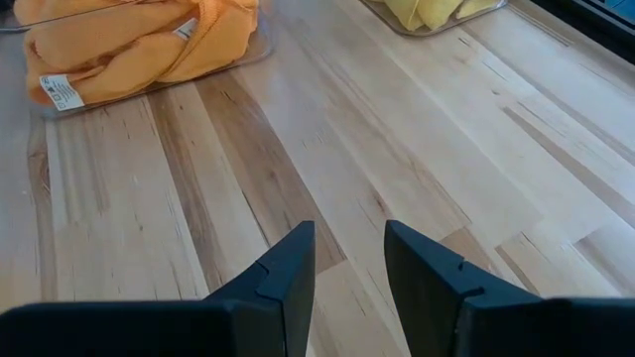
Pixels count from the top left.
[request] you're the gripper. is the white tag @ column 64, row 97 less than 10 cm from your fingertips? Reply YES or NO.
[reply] NO
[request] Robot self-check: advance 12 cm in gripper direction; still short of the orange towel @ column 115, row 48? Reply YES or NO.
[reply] YES
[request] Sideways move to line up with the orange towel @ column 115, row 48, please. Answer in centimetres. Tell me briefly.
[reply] About 18.4 cm left.
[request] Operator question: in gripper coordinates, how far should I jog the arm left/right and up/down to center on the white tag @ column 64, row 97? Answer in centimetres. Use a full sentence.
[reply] It's 23.4 cm left and 2.5 cm up in the gripper's frame.
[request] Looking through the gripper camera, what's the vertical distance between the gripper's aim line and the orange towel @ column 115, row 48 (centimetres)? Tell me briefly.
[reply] 6.5 cm up in the tool frame.
